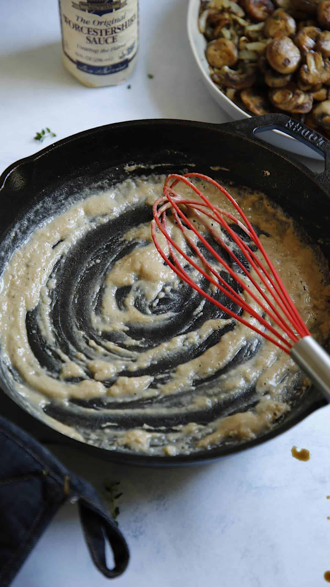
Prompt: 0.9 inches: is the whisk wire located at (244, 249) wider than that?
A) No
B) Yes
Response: B

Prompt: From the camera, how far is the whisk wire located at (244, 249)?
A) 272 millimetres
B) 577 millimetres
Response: B

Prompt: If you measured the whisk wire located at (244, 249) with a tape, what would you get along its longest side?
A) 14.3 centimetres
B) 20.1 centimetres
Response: A

